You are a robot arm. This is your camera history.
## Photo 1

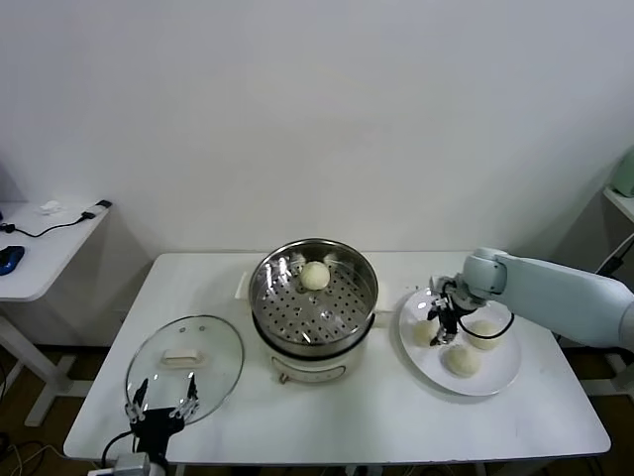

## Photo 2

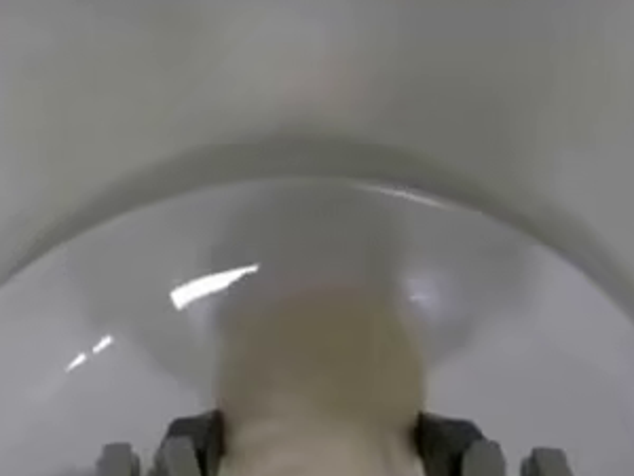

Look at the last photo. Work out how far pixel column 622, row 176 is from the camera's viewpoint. 289 millimeters.
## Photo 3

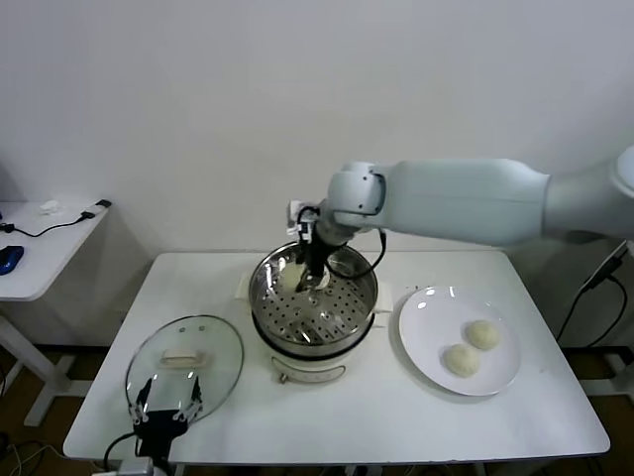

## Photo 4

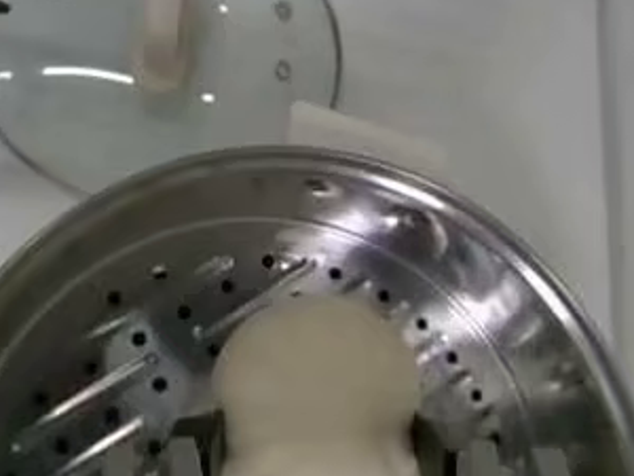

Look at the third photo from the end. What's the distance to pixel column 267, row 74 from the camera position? 270 millimeters.
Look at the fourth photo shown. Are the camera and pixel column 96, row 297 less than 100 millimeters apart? Nope.
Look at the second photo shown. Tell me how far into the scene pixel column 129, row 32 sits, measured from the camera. 264 millimeters.
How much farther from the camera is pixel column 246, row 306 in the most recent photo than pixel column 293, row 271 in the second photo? 94 millimeters.
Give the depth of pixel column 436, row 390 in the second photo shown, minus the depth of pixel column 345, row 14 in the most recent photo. -326 millimeters.
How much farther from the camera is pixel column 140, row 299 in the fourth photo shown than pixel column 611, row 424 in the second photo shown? 69 millimeters.
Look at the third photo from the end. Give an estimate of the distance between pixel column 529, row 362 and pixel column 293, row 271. 92 millimeters.
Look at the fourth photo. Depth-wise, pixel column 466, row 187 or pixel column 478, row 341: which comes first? Pixel column 478, row 341.
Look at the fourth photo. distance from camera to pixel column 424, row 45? 591 millimeters.
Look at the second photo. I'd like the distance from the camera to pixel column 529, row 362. 251 millimeters.
